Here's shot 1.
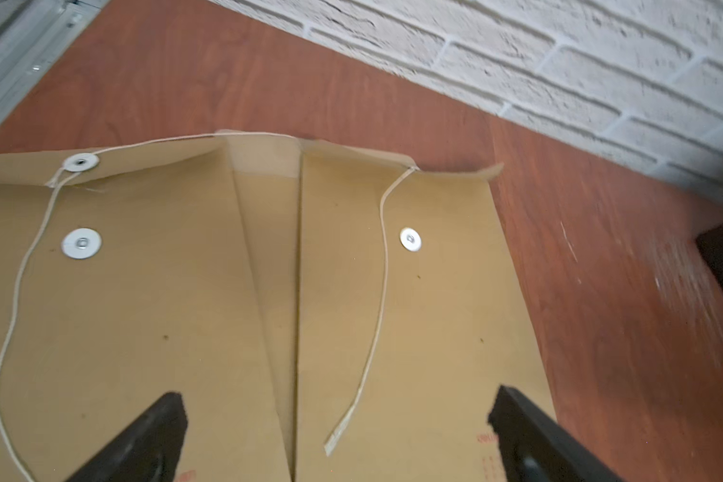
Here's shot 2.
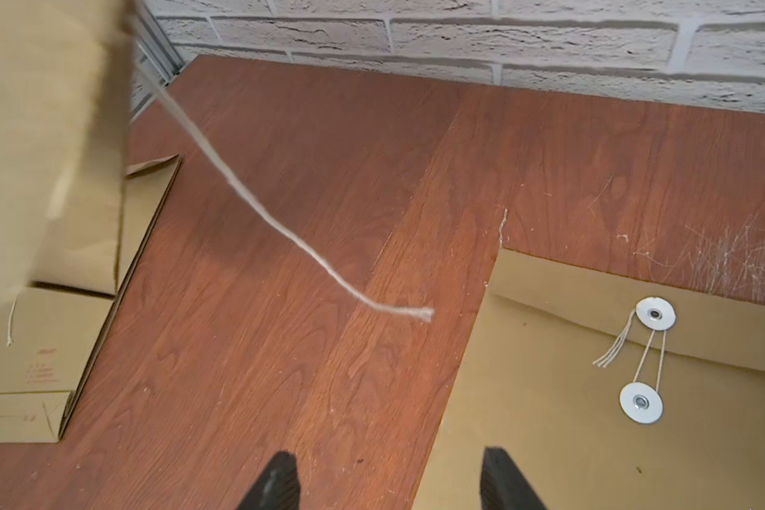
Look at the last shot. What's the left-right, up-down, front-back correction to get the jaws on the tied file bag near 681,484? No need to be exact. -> right: 17 cm, down: 13 cm and forward: 9 cm
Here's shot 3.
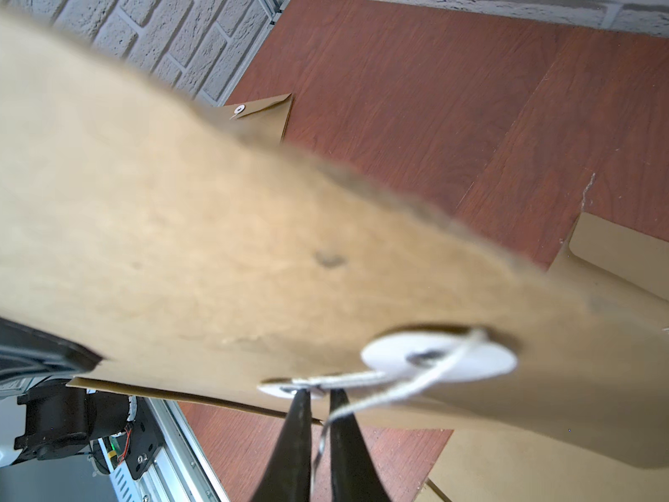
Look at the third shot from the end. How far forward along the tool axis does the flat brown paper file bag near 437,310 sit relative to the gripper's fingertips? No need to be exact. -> ~18 cm
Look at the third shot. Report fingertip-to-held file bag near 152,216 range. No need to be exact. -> ~8 cm
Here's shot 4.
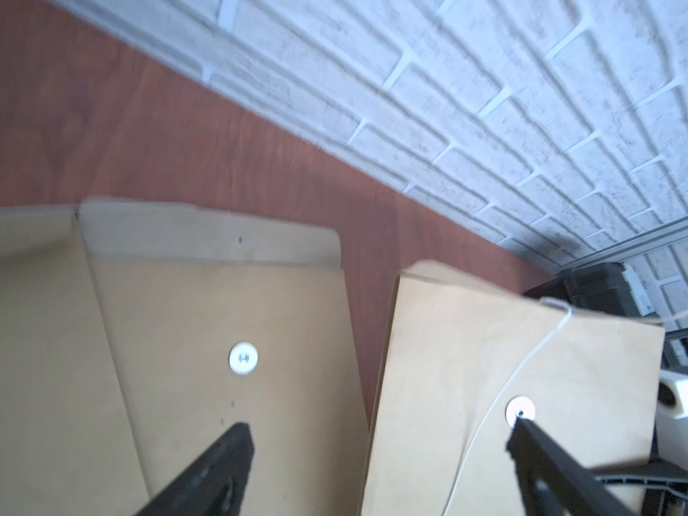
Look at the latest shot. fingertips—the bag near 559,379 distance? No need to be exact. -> ~17 cm
